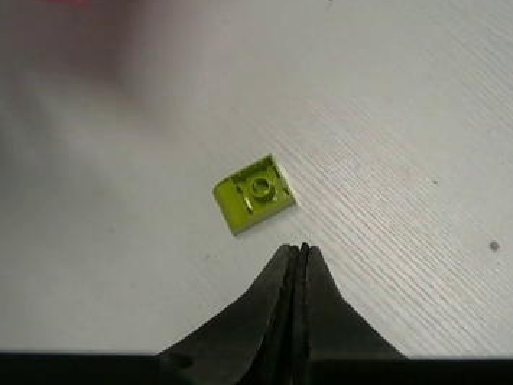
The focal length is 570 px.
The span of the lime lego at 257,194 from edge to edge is 2 inches.
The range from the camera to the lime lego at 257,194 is 15 inches.
